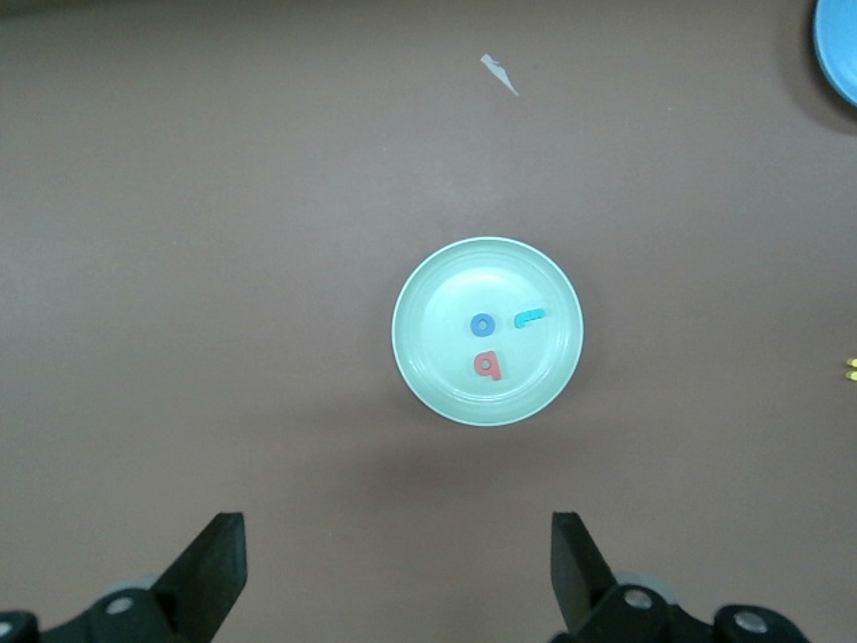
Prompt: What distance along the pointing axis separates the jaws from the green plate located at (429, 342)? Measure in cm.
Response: 39.5 centimeters.

